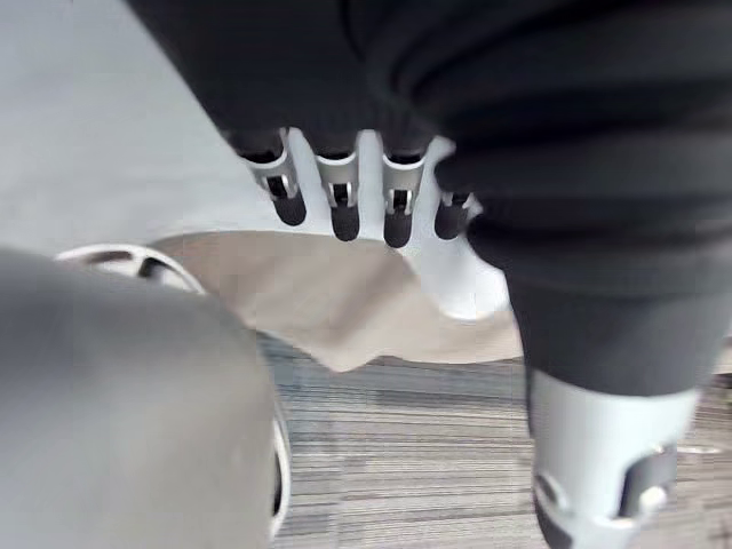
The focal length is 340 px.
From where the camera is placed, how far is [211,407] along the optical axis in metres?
0.116

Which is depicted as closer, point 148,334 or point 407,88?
point 407,88

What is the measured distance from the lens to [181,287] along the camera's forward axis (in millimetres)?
152

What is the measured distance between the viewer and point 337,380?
0.511 metres

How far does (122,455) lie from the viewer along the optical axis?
8.7 centimetres

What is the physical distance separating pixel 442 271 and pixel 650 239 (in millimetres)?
146

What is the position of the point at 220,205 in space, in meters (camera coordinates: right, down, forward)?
(-0.076, -0.040, 0.170)

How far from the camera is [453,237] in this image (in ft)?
0.489

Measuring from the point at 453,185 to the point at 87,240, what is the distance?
20.1 centimetres

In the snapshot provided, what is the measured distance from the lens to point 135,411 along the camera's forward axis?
0.093m

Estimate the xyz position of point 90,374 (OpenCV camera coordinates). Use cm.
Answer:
(-7.3, 2.3, 8.8)

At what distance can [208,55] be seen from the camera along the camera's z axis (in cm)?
6.0

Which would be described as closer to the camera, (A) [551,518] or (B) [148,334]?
(A) [551,518]

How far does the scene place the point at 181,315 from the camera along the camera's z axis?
0.413 ft

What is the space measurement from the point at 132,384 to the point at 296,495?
0.436 metres

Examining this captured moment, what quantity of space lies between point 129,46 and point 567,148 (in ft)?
0.484

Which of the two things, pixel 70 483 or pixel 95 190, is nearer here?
pixel 70 483

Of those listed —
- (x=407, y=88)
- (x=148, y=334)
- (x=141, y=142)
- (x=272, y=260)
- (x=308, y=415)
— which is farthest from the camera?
(x=308, y=415)

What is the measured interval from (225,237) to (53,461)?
0.415ft

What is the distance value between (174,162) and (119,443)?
0.117 m

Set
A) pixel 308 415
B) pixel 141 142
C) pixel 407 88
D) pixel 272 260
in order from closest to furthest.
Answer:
pixel 407 88 → pixel 141 142 → pixel 272 260 → pixel 308 415

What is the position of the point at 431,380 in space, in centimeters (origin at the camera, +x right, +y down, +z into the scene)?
(9.4, 15.6, 57.0)

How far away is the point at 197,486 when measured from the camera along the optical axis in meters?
0.105
